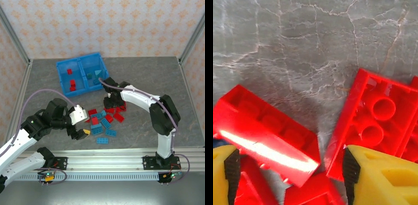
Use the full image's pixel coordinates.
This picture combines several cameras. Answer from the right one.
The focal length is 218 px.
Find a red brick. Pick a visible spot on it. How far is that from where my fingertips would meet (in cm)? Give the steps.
Where the fingertips would meet: at (291, 154), depth ≈ 9.3 cm
Red brick: at (266, 133), depth ≈ 11.4 cm
Ahead = object depth − fingertip depth = 11.4 − 9.3 = 2.1 cm
Right of the fingertips ≈ -1.3 cm
Down from the fingertips ≈ -0.3 cm
Distance = √(ahead² + right² + down²) = √(2.1² + (-1.3)² + (-0.3)²) = 2.5 cm
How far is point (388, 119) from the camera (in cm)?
11.7
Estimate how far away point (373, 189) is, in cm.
6.2
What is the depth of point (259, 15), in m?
0.133
